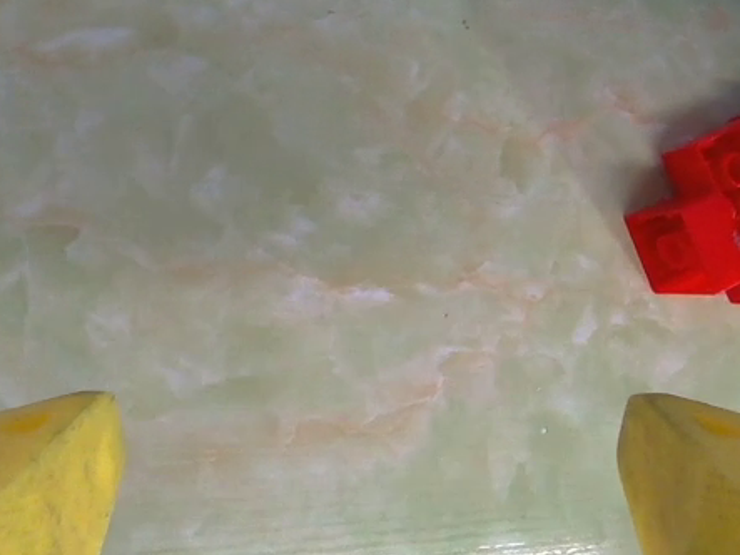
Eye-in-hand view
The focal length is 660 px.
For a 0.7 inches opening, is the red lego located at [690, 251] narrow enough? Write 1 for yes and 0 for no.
0

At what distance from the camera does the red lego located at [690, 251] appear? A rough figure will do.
9 inches

